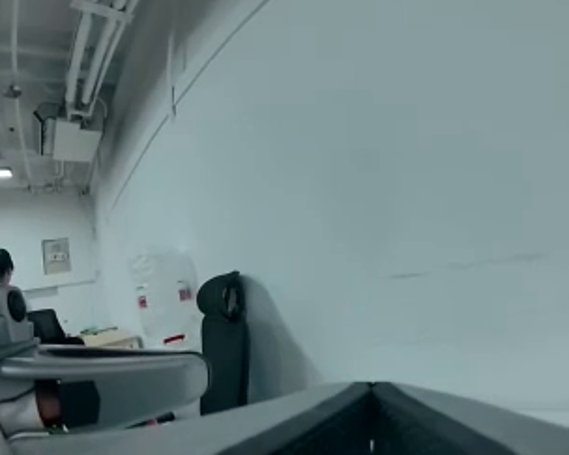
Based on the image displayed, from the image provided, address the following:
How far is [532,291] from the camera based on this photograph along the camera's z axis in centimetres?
37.7

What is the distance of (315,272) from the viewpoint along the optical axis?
0.811 m

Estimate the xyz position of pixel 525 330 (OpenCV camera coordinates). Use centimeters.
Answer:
(44.2, 20.2, 38.3)

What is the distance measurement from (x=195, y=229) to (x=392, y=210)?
1.051 metres

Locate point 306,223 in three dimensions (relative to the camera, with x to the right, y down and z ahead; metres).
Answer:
(0.062, -0.011, 0.833)

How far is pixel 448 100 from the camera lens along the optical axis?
1.646ft

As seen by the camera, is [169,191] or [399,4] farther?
[169,191]

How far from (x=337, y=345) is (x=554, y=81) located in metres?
0.830

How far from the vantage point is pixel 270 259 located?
96.9cm

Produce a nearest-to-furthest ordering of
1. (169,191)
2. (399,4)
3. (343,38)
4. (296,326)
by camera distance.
(399,4), (343,38), (296,326), (169,191)

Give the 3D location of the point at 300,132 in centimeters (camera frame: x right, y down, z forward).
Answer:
(4.0, -29.1, 84.7)

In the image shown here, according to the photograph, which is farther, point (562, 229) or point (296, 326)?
point (296, 326)

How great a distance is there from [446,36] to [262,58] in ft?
2.298

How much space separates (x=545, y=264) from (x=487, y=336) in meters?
0.189

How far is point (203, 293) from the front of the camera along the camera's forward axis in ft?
3.687

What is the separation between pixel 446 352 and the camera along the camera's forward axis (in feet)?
1.674

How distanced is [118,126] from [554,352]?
12.626 ft

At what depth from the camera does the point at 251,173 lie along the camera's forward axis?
104.2cm

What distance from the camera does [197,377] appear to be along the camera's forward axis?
0.485 ft

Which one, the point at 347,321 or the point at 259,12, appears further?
the point at 259,12

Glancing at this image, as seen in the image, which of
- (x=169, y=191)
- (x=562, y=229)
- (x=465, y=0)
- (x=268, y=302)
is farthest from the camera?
(x=169, y=191)

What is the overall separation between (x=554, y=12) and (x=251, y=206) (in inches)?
40.53

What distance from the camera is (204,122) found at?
133.7 centimetres
